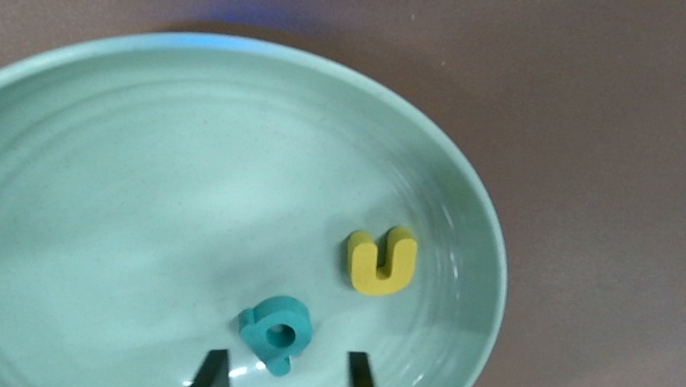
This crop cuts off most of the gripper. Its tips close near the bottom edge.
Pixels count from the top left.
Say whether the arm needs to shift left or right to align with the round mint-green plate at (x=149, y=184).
left
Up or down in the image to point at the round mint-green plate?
up
